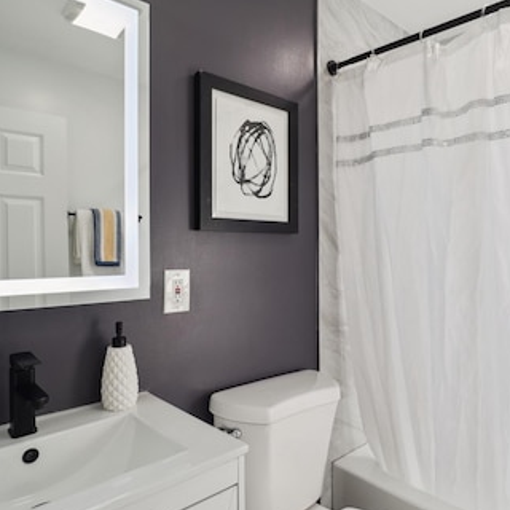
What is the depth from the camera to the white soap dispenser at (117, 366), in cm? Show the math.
Opposite edges: (120, 321), (119, 412)
Real size parallel to the image plane ≈ 24.3 cm
Size in pixels = √((120 − 119)² + (412 − 321)²) = 91 px
Focal length ≈ 420 px
Depth = focal length × real size / size in pixels = 420 × 24.3 / 91 = 112.2 cm
